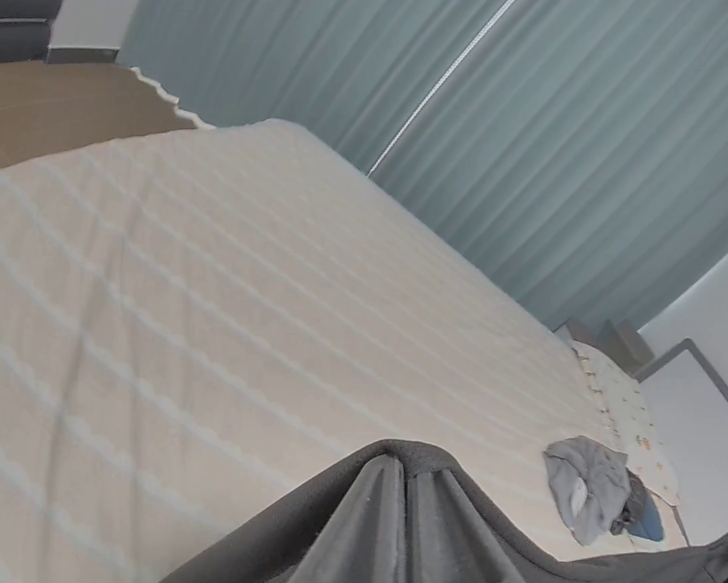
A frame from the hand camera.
So how far away from us is the point at column 642, row 339 in this picture? Answer in a sentence.
The camera is 1.51 m from the point at column 642, row 339.
Relative to the camera, is the point at column 438, row 246 nearer than the point at column 230, row 85? (Y/N)
Y
What depth would a depth sensor at the camera report for the point at column 642, row 463? Answer in a sentence.
The point at column 642, row 463 sits about 0.85 m away.
How far does the camera sit from the point at column 136, row 41? Tell me briefly.
About 1.50 m from the camera.
depth check: the point at column 645, row 88 vs the point at column 523, row 437, which is farther
Answer in a sentence.
It would be the point at column 645, row 88.
What's the spatial distance between the point at column 642, row 463 and the point at column 136, row 41? Tell me briefly.
3.04 m
